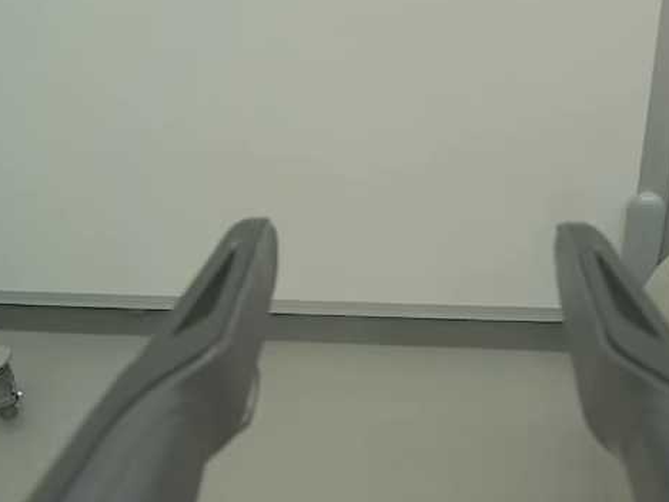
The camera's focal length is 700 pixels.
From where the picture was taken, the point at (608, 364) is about 8.3 cm away.
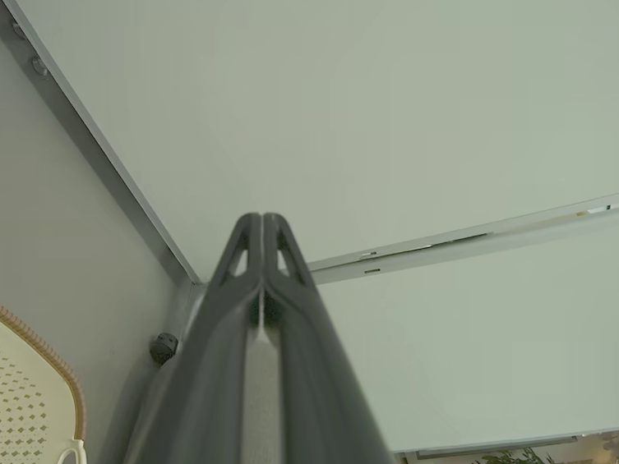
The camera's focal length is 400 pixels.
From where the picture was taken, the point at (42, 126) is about 65.0 cm away.
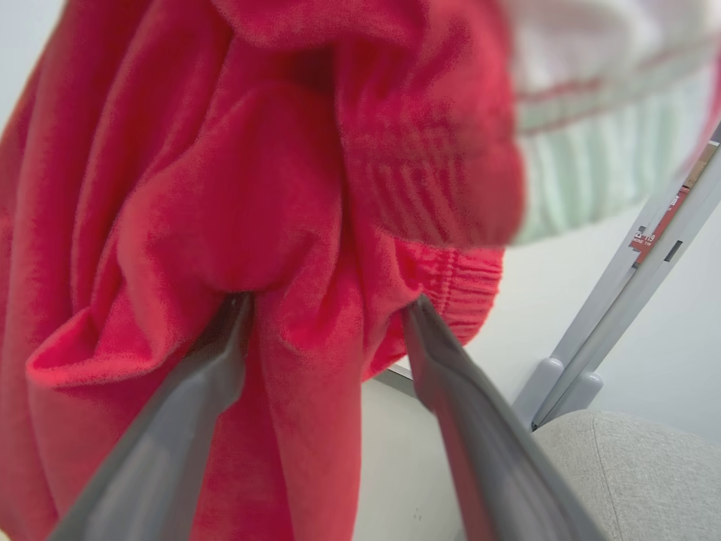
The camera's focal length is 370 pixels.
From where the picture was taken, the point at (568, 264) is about 65.5 cm away.
